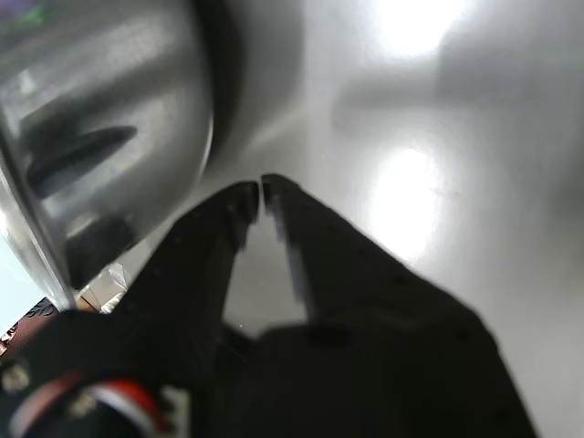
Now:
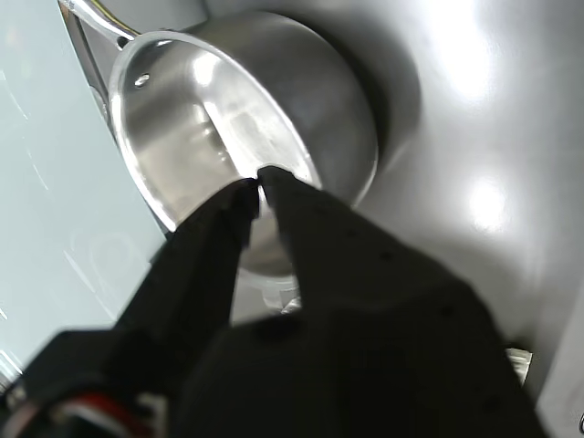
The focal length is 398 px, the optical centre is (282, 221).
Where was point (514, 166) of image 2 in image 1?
[447, 212]
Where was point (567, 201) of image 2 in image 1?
[525, 291]
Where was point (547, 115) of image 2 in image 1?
[541, 145]
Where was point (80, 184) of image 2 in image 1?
out of view
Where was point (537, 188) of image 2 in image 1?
[480, 258]
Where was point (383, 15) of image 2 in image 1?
out of view
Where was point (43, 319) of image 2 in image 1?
out of view
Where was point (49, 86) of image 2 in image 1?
out of view
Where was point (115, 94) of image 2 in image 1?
out of view
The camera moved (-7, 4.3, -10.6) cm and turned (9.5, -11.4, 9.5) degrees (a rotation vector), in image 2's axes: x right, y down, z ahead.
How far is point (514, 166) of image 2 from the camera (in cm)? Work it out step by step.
Match in image 1: (447, 212)
Lens distortion: too large to triangulate
Depth ≈ 22.8 cm
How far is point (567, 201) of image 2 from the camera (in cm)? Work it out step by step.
Match in image 1: (525, 291)
Lens distortion: too large to triangulate
Depth ≈ 21.1 cm
